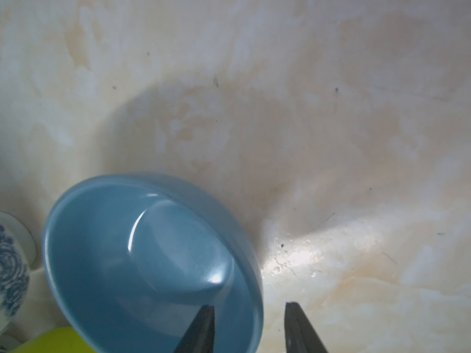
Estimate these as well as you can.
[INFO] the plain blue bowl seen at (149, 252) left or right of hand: left
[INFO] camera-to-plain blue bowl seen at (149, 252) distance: 140 mm
